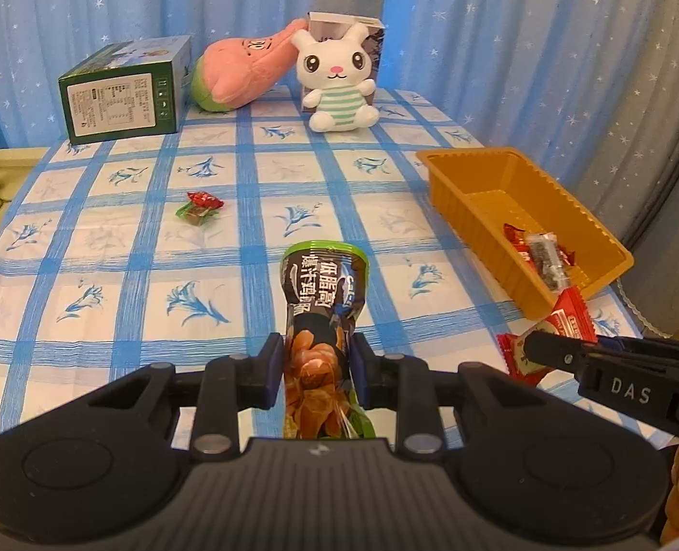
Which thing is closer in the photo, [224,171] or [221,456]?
[221,456]

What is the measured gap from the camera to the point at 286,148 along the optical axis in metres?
0.517

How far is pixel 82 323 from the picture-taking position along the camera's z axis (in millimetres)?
273

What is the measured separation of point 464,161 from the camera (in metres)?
0.470

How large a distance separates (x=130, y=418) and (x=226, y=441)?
2.2 centimetres

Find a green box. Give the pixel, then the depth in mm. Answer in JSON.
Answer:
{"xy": [123, 92], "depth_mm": 434}

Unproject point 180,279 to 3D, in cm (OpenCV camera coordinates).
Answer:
(-15.5, 0.5, 33.0)

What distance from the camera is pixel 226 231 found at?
0.384 metres

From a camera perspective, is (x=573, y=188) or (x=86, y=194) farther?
(x=573, y=188)

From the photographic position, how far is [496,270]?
0.383 m

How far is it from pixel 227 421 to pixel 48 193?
0.512 meters

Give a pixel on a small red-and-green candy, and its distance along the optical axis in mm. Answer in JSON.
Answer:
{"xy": [200, 206], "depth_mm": 388}

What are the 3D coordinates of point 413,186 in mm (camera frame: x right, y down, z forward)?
(106, -125, 493)

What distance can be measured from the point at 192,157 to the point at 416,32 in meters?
0.636

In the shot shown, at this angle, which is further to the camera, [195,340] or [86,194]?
[86,194]

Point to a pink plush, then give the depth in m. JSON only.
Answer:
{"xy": [244, 70], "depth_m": 0.524}

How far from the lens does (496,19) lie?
0.651 meters

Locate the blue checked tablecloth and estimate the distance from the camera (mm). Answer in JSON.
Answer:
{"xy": [242, 181], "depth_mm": 444}

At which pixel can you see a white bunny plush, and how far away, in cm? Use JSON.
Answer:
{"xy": [338, 81], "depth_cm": 51.1}

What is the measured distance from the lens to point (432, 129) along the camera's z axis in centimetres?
64.9

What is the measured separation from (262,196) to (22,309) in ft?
1.040

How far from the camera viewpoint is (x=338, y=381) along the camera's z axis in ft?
0.445

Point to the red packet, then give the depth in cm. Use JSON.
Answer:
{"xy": [564, 329], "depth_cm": 18.5}
